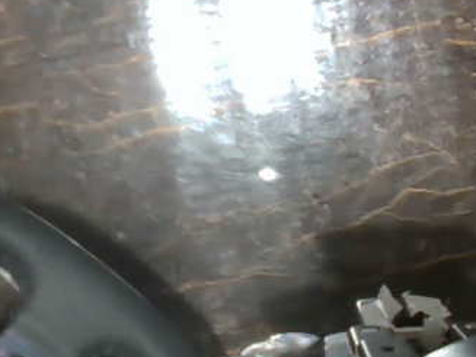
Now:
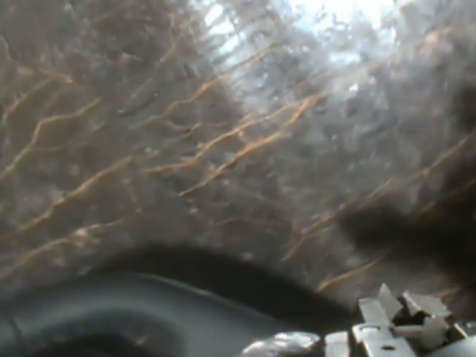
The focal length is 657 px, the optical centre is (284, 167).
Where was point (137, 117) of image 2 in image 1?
[57, 66]
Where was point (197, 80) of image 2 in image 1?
[129, 50]
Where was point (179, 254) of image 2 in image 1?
[52, 214]
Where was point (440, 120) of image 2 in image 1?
[341, 158]
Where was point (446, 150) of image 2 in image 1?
[338, 188]
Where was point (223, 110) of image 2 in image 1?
[145, 86]
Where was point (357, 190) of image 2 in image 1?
[248, 201]
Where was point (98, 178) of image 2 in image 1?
out of view
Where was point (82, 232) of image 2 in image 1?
out of view
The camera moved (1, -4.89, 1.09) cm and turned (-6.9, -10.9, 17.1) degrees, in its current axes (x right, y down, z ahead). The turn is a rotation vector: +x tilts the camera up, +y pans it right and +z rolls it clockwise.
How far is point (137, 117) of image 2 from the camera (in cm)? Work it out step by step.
In image 1: (57, 66)
Lens distortion: small
Corrected for the turn = (57, 66) rotated by (6.9, 10.9, -17.1) degrees = (155, 43)
Disparity in y = 43 - 117 = -74 px
Pixels from centre = 43 - 167 = -124 px
Depth = (focal length * move down - pixels from centre * move ahead) / disparity = (657 * (-4.89) - (-124) * 1.09) / (-74) = (-3212.73 - (-135.16)) / (-74) = -3077.57 / (-74) = 41.6 cm
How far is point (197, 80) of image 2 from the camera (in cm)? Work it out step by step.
In image 1: (129, 50)
Lens distortion: small
Corrected for the turn = (129, 50) rotated by (6.9, 10.9, -17.1) degrees = (214, 5)
Disparity in y = 5 - 80 = -75 px
Pixels from centre = 5 - 167 = -162 px
Depth = (focal length * move down - pixels from centre * move ahead) / disparity = (657 * (-4.89) - (-162) * 1.09) / (-75) = (-3212.73 - (-176.58)) / (-75) = -3036.15 / (-75) = 40.5 cm
